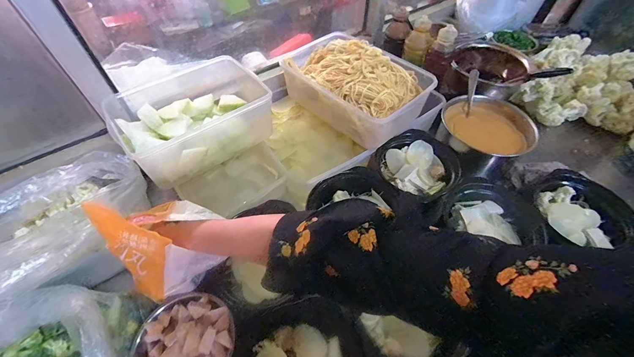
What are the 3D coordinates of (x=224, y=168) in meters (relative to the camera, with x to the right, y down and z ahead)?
(-0.211, -0.024, 0.645)

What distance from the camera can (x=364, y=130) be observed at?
1.903 ft

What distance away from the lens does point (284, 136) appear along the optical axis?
0.679 meters

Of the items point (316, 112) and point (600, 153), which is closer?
point (316, 112)

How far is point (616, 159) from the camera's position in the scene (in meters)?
0.738

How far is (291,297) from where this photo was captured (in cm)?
45.9

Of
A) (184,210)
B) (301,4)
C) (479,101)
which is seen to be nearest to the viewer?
(184,210)

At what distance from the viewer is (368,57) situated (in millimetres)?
591

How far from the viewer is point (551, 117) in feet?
2.537

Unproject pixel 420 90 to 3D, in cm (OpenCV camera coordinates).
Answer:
(23.5, -19.9, 64.3)

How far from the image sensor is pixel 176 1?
1.219 m

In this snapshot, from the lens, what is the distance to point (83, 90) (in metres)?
0.490

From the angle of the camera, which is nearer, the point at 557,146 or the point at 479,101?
the point at 479,101

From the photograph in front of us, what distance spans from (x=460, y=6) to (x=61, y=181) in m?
1.202

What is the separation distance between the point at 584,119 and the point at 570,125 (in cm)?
3.8

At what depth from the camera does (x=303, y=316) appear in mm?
446

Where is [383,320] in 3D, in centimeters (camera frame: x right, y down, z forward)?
(10.5, 22.3, 44.5)

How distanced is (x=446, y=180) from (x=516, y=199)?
129 millimetres

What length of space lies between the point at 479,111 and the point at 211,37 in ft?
3.844

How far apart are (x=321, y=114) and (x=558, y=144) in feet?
2.202

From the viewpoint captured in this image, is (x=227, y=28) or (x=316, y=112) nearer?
(x=316, y=112)

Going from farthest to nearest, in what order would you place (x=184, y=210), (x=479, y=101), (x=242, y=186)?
(x=479, y=101)
(x=242, y=186)
(x=184, y=210)

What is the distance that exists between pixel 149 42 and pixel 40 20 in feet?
3.122
